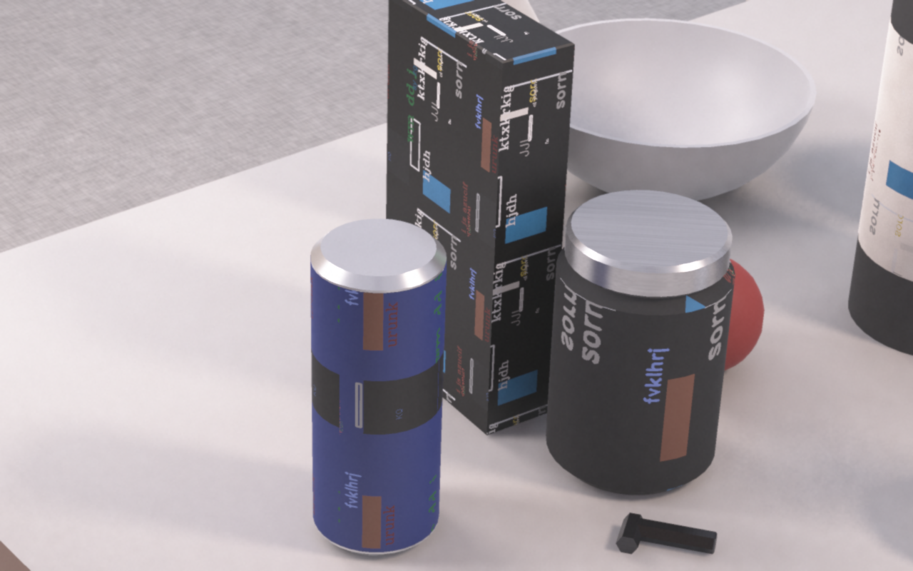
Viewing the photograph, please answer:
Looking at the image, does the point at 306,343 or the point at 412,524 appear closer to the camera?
the point at 412,524

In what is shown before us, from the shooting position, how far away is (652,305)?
822 mm

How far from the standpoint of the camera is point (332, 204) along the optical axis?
1.093 m

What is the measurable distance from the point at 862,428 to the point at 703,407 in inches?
4.14

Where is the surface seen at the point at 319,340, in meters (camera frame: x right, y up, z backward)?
(-0.053, -0.022, -0.790)

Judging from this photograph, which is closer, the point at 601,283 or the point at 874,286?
the point at 601,283

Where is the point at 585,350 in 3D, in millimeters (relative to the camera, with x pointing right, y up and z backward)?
(54, -27, -842)

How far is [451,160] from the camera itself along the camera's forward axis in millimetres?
870

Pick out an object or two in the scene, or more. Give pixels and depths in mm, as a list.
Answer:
- hex key [663,535]: 841 mm
- jar [639,341]: 828 mm

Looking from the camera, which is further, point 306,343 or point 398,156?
point 306,343

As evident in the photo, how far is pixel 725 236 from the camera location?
2.750 feet

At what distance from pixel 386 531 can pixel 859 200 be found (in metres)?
0.411

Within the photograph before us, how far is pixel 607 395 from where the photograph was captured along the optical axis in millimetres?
845

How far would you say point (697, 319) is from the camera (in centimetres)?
82.8

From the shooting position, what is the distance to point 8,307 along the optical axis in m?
0.993

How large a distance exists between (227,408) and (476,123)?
0.185m

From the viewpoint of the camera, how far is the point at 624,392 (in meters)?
0.842

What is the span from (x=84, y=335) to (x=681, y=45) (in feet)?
1.333
